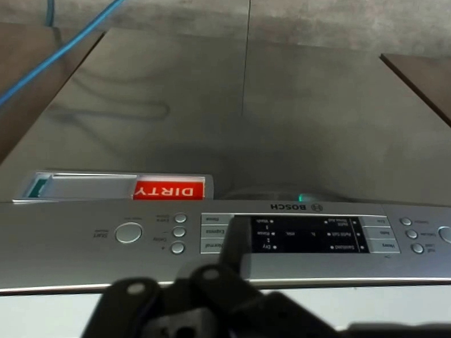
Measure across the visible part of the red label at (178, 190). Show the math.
Real span ≈ 6.6 cm
Opposite edges: (134, 190), (204, 190)
Apparent span = 204 − 134 = 70 px
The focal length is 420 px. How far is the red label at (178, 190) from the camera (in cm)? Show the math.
Depth = focal length × real span ÷ apparent span = 420 × 6.6 ÷ 70 = 39.6 cm
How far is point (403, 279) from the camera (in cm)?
35.8
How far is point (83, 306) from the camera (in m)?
0.30
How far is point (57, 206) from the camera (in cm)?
37.5
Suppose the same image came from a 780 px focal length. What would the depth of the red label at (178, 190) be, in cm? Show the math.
Depth = focal length × real span ÷ apparent span = 780 × 6.6 ÷ 70 = 73.5 cm
